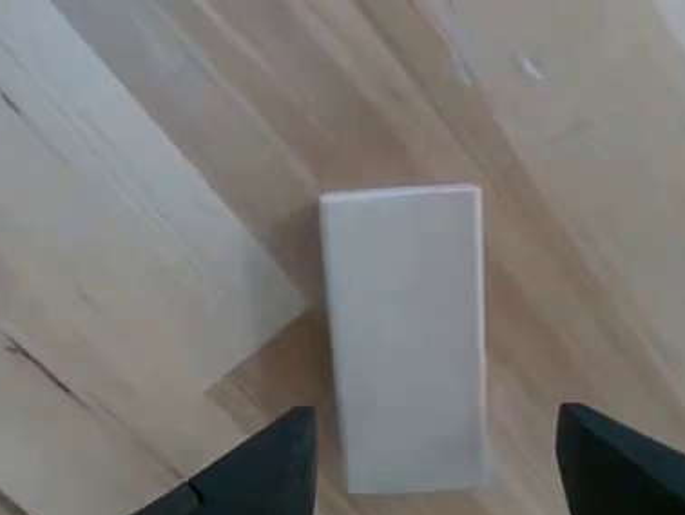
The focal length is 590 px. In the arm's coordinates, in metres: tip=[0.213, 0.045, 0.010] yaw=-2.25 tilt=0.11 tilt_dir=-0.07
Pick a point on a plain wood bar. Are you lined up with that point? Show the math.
Plain wood bar: pixel (403, 338)
Going straight down, the gripper lands at: (443, 403)
Gap right in the picture ≈ -0.008 m
Gap up in the picture ≈ 0.014 m
Picture right, in the arm's axes = (cos(yaw), sin(yaw)) = (cos(-2.25), sin(-2.25)) = (-0.628, -0.778)
Picture up, in the arm's axes = (-sin(yaw), cos(yaw)) = (0.778, -0.628)
Move = gap right × picture right + gap up × picture up = -0.008 × (-0.628, -0.778) + 0.014 × (0.778, -0.628) = (0.016, -0.003) m
Target = tip + move = (0.213, 0.045) + (0.016, -0.003) = (0.229, 0.042) m
Distance to move = √(0.016² + (-0.003)²) = 0.016 m
Lined up (within 0.02 m)? 0.016 < 0.02, so yes
